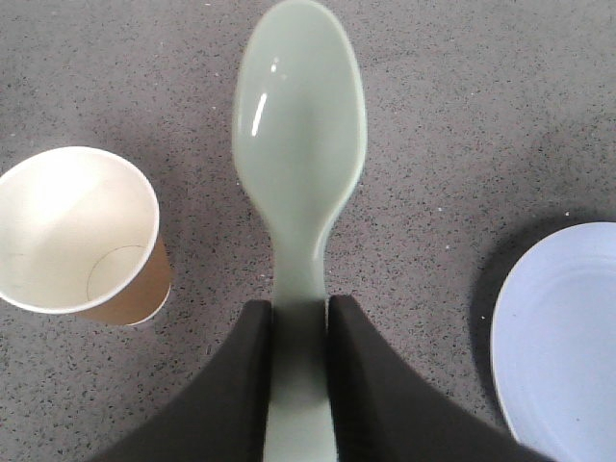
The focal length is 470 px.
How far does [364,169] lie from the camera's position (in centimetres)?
40.6

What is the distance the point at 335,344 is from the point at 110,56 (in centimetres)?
41.5

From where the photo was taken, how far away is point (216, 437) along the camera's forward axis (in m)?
0.064

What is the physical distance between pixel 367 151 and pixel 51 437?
313mm

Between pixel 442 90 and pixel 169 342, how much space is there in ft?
1.063

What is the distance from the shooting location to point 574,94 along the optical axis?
46.1cm

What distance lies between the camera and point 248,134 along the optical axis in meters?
0.160

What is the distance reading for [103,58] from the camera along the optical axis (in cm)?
43.3

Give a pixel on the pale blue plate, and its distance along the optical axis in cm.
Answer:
[568,337], 35.2 cm

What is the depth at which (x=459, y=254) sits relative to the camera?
38.1cm

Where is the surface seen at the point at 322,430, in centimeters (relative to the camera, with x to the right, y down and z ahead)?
(0.6, 5.3, 11.4)

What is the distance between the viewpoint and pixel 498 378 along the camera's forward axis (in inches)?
12.66

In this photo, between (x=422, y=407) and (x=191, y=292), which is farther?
(x=191, y=292)

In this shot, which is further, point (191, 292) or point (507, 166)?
point (507, 166)

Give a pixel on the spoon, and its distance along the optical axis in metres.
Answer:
(300, 144), 0.156 metres

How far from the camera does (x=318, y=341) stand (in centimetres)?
11.9

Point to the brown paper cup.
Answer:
(72, 232)

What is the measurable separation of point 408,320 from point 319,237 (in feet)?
0.803

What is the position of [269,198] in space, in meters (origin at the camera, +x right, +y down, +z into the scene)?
(-0.009, -0.003, 0.146)

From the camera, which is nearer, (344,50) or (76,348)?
(344,50)
